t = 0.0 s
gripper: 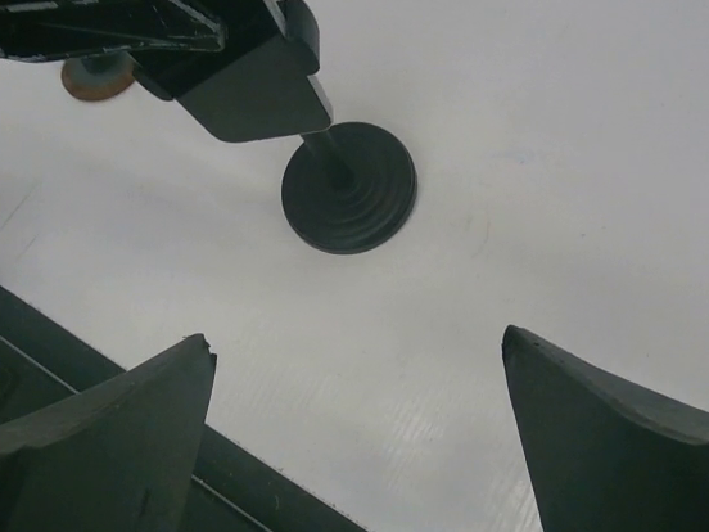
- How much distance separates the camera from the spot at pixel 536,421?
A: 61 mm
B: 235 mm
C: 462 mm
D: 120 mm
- D
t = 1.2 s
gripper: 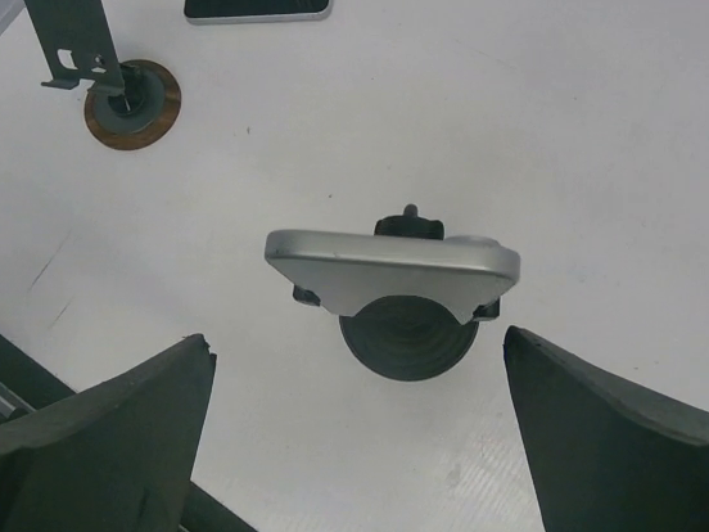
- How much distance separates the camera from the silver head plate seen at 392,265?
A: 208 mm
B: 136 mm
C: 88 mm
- B
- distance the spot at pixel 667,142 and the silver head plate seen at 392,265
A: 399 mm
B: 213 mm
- A
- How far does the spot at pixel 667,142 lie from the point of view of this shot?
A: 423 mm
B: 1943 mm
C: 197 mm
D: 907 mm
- A
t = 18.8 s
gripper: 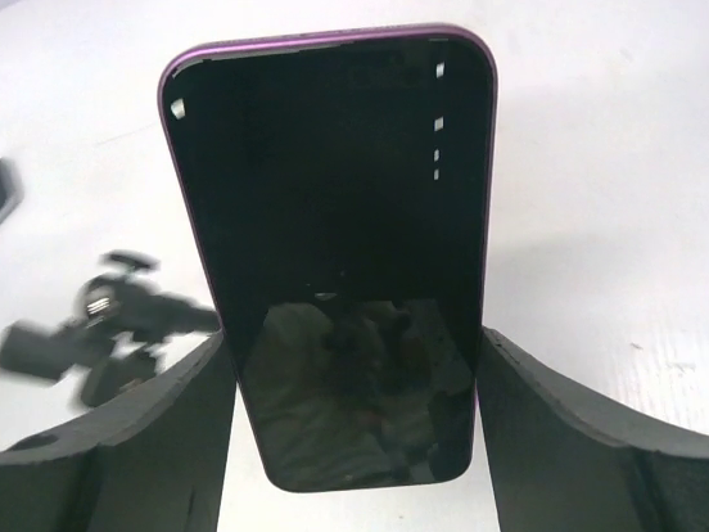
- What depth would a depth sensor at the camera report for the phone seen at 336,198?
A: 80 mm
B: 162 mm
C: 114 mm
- C
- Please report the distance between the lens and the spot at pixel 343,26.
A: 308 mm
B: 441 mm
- B
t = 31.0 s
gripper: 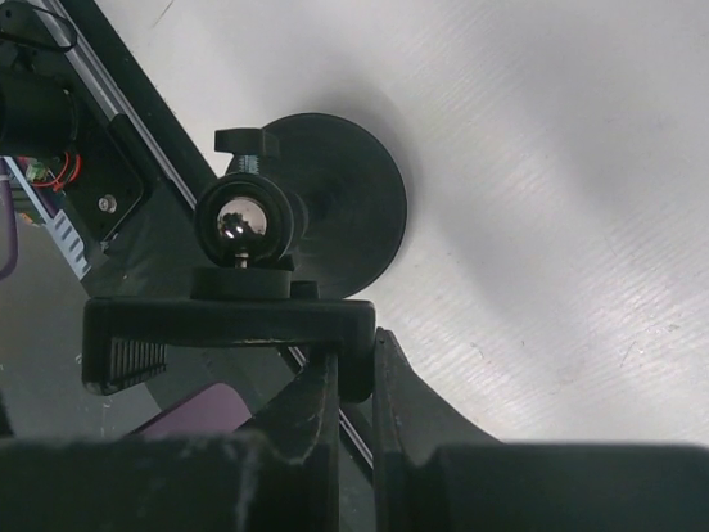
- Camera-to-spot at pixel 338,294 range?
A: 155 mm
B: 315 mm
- B
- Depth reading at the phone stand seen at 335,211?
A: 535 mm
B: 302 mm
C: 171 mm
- B
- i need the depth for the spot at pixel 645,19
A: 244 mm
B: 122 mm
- A
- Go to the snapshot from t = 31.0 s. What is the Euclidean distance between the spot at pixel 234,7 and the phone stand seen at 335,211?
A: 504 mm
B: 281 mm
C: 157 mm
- C
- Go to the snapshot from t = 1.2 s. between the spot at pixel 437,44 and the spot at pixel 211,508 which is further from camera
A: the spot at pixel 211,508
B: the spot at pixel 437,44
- B
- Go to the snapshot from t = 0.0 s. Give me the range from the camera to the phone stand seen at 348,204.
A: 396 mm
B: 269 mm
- A
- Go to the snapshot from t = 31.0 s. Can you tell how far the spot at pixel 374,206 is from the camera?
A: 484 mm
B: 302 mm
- B
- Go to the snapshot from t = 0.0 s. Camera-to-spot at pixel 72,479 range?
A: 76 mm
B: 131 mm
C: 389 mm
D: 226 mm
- A
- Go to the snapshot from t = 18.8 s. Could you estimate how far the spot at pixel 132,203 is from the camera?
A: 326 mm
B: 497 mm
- B
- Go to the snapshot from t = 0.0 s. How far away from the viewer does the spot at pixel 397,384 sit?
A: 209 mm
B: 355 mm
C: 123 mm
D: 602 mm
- B
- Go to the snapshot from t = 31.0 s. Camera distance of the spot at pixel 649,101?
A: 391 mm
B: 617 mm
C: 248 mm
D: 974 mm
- C
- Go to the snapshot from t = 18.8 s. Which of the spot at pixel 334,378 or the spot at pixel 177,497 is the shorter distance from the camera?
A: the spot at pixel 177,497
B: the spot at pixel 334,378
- A
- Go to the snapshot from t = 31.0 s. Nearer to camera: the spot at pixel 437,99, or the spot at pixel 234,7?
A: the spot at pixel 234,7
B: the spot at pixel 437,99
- B
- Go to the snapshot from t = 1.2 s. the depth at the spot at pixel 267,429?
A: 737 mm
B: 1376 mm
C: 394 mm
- C
